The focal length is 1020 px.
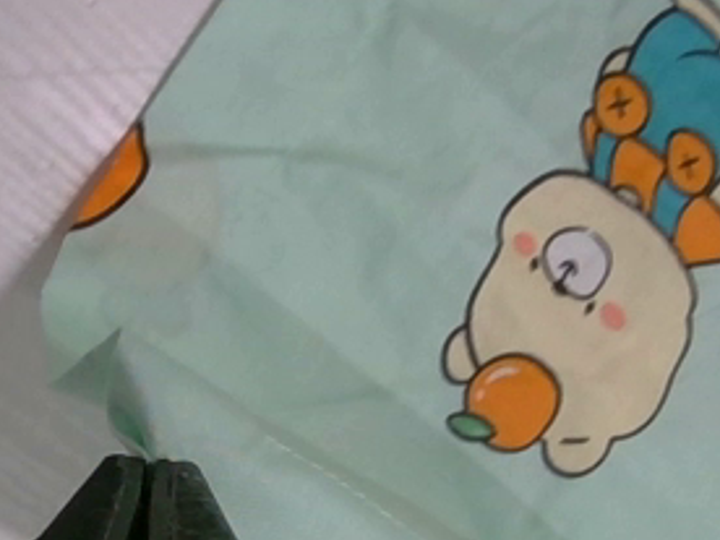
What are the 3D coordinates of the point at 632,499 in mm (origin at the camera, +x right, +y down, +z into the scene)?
(68, 58, 268)

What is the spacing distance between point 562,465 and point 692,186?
0.246ft

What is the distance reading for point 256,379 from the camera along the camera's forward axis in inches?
8.21

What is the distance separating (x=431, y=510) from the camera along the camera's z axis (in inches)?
9.23

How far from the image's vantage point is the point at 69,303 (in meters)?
0.19

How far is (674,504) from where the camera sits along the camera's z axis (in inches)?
10.88

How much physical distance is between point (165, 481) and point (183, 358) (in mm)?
74

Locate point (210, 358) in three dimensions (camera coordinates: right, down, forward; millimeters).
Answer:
(-30, 18, 203)

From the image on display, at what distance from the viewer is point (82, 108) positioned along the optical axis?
0.611ft

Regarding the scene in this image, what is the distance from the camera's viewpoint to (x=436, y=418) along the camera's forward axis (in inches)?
9.18

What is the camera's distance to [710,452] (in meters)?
0.28

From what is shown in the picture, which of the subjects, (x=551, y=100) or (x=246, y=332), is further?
(x=551, y=100)

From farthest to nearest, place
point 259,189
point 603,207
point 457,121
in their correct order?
point 603,207 → point 457,121 → point 259,189

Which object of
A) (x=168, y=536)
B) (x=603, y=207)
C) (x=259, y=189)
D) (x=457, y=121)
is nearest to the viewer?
(x=168, y=536)

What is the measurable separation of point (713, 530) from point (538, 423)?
0.07 metres

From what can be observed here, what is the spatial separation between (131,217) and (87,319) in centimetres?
2.1

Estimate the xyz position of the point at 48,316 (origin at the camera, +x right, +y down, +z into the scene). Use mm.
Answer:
(-58, 9, 184)

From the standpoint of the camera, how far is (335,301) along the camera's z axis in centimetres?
21.8

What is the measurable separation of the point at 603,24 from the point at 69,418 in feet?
0.50

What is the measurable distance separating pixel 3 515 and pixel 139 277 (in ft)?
0.17

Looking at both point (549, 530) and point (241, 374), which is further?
point (549, 530)

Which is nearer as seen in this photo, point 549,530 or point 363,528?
point 363,528

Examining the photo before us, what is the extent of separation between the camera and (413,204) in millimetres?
226
